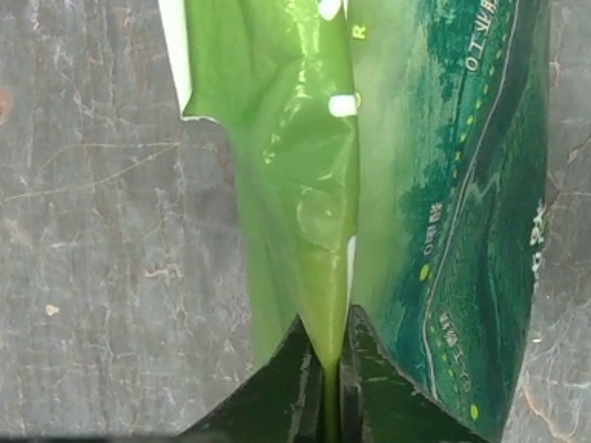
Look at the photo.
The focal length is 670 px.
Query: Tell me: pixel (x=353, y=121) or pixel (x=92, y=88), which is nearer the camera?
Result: Pixel (x=353, y=121).
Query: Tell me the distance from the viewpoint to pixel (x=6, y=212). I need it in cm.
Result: Close to 41.4 cm.
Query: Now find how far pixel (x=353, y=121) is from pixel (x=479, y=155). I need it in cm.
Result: I'd say 6.7 cm.
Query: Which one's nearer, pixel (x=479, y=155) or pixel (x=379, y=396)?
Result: Pixel (x=379, y=396), it seems.
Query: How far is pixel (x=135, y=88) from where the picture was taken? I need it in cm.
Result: 36.7 cm from the camera.
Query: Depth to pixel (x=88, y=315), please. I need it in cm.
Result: Roughly 40.2 cm.
